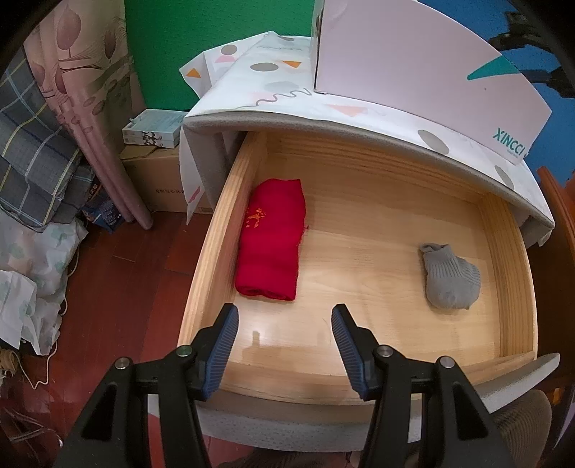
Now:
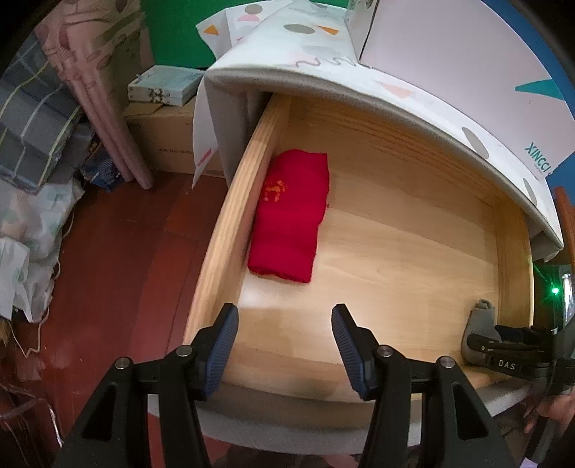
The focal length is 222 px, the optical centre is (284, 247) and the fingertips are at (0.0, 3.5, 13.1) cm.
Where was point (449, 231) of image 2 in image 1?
[433, 236]
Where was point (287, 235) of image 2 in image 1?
[268, 257]
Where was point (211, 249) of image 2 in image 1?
[196, 272]
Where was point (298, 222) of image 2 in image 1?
[279, 244]
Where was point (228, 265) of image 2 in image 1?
[214, 287]
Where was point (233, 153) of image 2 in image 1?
[216, 189]
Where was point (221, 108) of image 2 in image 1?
[201, 150]
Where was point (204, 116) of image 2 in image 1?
[188, 157]
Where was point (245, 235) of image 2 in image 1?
[231, 261]
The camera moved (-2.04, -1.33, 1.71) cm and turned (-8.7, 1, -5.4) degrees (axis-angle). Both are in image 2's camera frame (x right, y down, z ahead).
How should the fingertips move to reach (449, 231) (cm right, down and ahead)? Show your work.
Same point in image 1: (433, 236)
Lens distortion: too large to triangulate
Depth ≈ 24.6 cm
Right of the camera ≈ 23.1 cm
Down from the camera ≈ -2.3 cm
From the fingertips = (right, down, depth) − fingertips = (23.1, -2.3, 24.6) − (0.0, 3.5, 13.1) = (23.1, -5.8, 11.5) cm
Between the fingers? no
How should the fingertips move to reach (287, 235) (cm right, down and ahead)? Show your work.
Same point in image 1: (268, 257)
Lens distortion: small
With the camera's turn undone = (268, 257) rotated by (8.7, -1, 5.4) degrees = (265, 221)
Disparity in x = 265 − 287 = -22 px
Pixels from centre = 265 − 284 = -19 px
Depth = (focal length × move right − pixels from centre × move ahead) / disparity = (222 × (-2.04) − (-19) × 1.71) / (-22) = (-452.88 − (-32.49)) / (-22) = -420.39 / (-22) = 19.1 cm
Right of the camera = (x − centre x) × depth / focal length = (287 − 284) × 19.1 / 222 = 0.3 cm
Down from the camera = (y − centre y) × depth / focal length = (235 − 247) × 19.1 / 222 = -1.0 cm
From the fingertips = (right, down, depth) − fingertips = (0.3, -1.0, 19.1) − (0.0, 3.5, 13.1) = (0.3, -4.5, 6.0) cm
Between the fingers? no
